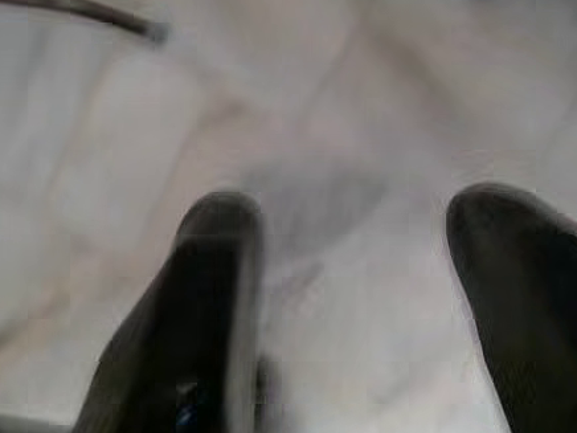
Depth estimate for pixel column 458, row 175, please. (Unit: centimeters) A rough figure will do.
63 centimeters
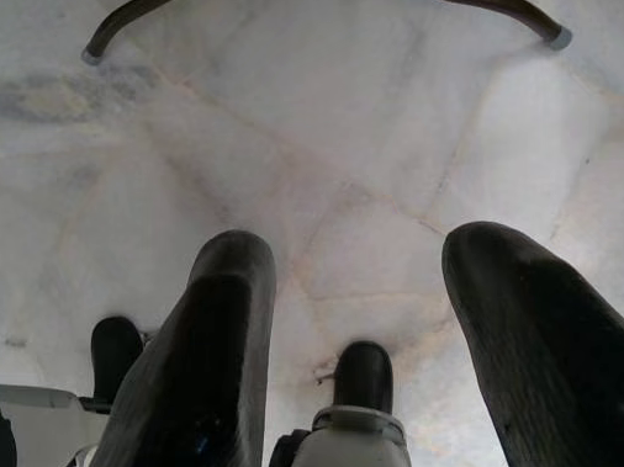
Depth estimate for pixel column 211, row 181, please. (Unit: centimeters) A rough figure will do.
67 centimeters
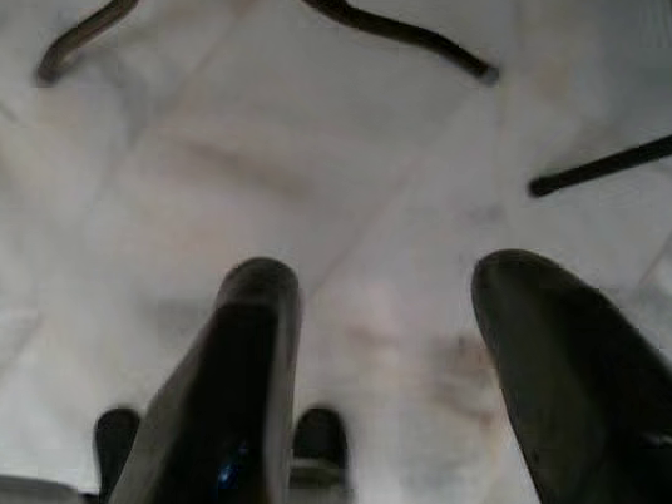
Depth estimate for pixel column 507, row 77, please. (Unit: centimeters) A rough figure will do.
67 centimeters
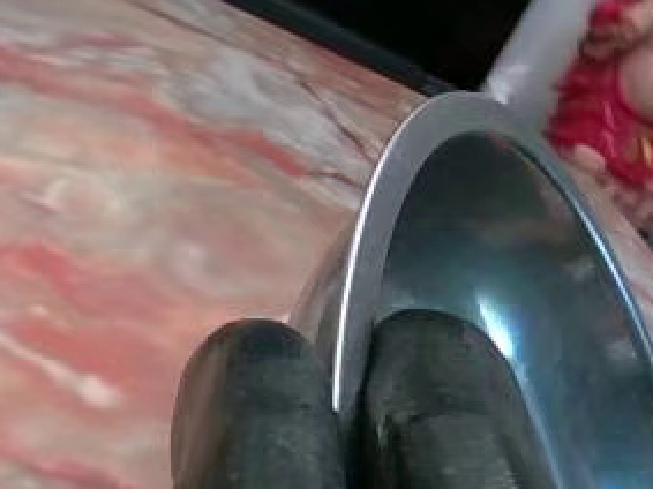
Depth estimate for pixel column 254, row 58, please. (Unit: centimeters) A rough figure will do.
82 centimeters
